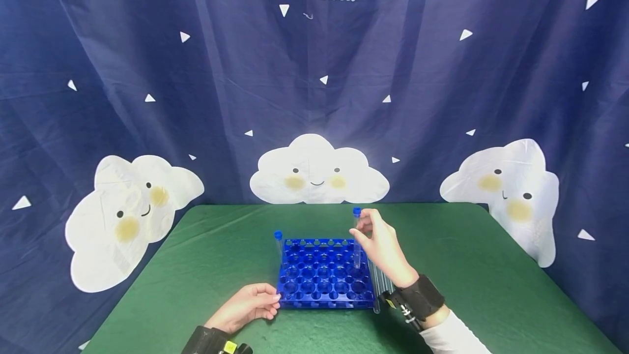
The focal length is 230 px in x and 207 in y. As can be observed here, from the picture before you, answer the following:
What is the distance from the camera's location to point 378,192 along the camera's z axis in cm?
76.6

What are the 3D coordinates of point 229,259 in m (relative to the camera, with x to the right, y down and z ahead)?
(-0.229, 0.243, 0.614)

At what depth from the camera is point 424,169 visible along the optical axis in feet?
2.366

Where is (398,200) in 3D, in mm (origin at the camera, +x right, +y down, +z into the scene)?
(281, 89, 787)

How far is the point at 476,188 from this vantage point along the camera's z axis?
756 mm

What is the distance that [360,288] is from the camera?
0.495 metres

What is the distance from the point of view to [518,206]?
63.2 cm

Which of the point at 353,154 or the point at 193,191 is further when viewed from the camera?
the point at 193,191

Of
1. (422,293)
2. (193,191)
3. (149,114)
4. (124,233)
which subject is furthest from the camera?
(193,191)

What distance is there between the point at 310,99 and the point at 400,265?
47.9 centimetres

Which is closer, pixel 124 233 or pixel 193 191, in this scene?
pixel 124 233

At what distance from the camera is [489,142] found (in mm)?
659

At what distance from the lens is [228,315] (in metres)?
0.426

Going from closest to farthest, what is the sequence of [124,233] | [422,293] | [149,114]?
1. [422,293]
2. [124,233]
3. [149,114]

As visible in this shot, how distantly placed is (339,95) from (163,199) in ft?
2.048

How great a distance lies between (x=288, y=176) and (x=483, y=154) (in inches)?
23.41

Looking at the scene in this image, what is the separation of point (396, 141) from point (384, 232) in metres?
0.362

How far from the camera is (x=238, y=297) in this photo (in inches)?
18.06

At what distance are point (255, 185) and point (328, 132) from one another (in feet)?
1.031

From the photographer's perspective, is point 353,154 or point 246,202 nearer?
point 353,154

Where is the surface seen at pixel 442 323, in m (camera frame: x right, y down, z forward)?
(0.190, 0.244, 0.347)

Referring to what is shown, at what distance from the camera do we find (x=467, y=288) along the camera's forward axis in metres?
0.524

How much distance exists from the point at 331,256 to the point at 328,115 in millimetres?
403
